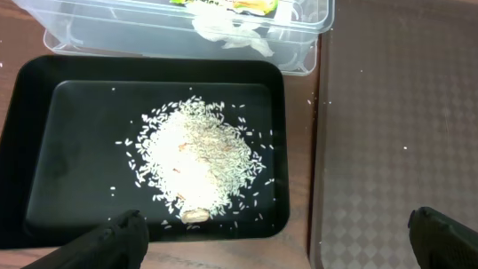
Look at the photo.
Input: Measure the sideways offset of the black tray seen at (59, 161) from the jaws. Roughly is fine. Use a full sentence.
Output: With respect to the gripper tips, the lateral displacement of the black tray seen at (59, 161) is 23cm to the left.
Input: how far is the black tray seen at (59, 161) in front of gripper along the direction its pointing
Roughly is fine. Use a full sentence.
Output: The axial distance from the jaws to the black tray seen at (59, 161) is 18cm.
